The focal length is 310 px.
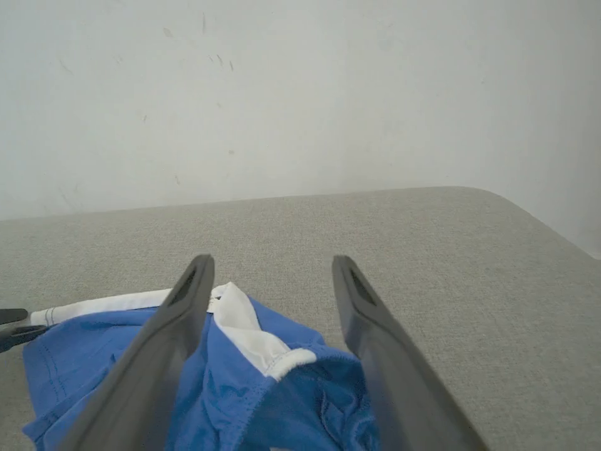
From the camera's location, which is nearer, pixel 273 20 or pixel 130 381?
pixel 130 381

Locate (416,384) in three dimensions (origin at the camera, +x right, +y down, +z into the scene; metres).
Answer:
(0.023, 0.032, 0.064)

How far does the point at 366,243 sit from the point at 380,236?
0.085 feet

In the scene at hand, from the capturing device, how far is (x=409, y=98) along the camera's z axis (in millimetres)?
575

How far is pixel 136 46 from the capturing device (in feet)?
1.645

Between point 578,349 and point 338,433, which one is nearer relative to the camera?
point 338,433

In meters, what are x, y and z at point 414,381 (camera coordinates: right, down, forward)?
(0.023, 0.032, 0.065)

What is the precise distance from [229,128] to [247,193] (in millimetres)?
140

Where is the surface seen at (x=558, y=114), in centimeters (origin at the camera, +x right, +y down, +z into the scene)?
(48.5, -20.9, 60.3)

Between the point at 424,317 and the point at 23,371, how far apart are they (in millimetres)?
325

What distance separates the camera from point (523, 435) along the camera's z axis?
19.1cm

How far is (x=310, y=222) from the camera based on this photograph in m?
0.407

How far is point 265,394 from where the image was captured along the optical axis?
0.156m

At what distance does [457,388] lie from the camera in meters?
0.215

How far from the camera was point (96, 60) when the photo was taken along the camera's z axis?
507 mm

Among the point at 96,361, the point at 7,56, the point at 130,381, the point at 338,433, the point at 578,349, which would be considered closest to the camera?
the point at 130,381

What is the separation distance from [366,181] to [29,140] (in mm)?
695

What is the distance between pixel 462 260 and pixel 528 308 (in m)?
0.071

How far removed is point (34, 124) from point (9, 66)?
0.107m

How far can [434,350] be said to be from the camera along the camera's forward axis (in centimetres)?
23.9

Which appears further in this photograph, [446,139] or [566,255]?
[446,139]

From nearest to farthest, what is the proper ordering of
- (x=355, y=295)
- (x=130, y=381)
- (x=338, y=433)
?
(x=130, y=381) → (x=355, y=295) → (x=338, y=433)

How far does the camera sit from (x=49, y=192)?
0.629 meters
